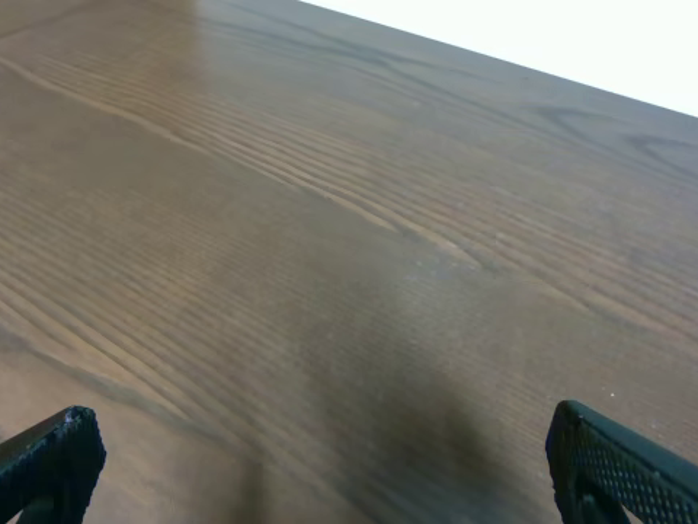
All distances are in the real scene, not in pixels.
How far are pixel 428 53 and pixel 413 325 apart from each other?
38.7 centimetres

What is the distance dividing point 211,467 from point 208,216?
16.8cm

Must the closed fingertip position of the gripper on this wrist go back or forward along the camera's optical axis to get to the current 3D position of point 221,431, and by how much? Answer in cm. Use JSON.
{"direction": "forward", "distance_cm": 12.4}

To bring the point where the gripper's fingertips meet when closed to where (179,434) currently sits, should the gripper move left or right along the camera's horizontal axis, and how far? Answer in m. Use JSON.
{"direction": "left", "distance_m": 0.071}

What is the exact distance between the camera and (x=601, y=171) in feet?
1.385

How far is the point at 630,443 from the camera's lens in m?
0.077

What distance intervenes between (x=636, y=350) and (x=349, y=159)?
0.236 m

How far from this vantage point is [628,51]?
513 millimetres

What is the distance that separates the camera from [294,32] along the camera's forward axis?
54.2 centimetres

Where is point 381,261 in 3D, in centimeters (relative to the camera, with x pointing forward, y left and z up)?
(31.1, -2.1, 0.0)

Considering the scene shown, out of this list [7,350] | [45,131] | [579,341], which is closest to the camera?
[7,350]

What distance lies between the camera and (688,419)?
0.264 metres

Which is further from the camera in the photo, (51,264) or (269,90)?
(269,90)

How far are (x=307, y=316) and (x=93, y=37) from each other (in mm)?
415

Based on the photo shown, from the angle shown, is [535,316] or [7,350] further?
[535,316]

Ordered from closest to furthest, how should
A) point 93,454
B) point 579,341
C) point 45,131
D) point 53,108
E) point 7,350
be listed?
point 93,454, point 7,350, point 579,341, point 45,131, point 53,108

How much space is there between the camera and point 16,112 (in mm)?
364

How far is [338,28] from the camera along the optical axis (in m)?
0.564

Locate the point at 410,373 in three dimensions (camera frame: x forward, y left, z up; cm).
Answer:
(25.7, -3.3, -6.0)

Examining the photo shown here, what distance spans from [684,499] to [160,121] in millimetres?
406

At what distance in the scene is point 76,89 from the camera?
400 millimetres

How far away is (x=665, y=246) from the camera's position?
14.29 inches

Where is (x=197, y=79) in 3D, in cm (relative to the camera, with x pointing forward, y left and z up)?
(44.0, 14.5, 17.4)

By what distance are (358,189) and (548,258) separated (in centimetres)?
14.2

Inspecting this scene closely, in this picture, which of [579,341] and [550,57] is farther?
[550,57]

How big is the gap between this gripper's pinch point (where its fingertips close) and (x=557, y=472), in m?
0.050

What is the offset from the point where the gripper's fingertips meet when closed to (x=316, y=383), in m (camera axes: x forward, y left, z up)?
(0.149, 0.009, -0.029)
